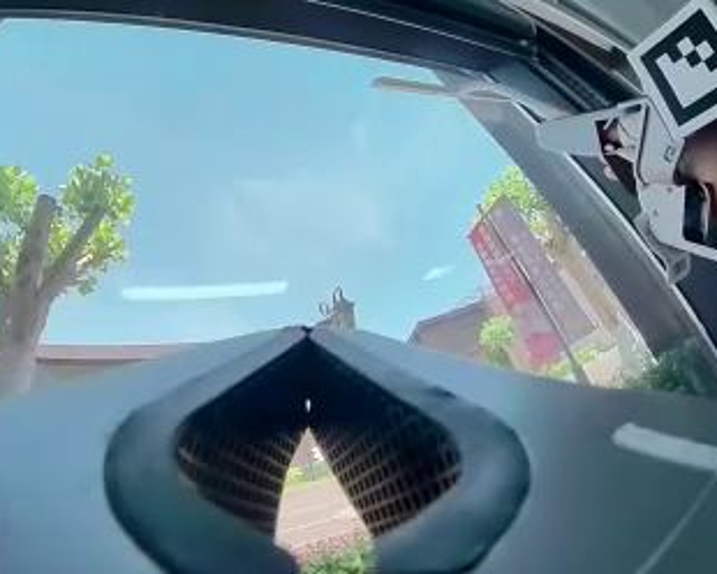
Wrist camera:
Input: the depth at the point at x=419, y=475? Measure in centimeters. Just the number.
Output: 8.3
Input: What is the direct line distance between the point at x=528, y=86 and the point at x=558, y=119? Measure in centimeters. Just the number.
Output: 25.7
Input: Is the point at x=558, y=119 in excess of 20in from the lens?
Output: nope
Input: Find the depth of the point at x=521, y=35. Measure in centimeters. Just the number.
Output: 42.8
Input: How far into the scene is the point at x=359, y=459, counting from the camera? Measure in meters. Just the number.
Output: 0.104
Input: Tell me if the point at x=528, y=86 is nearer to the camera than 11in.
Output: nope
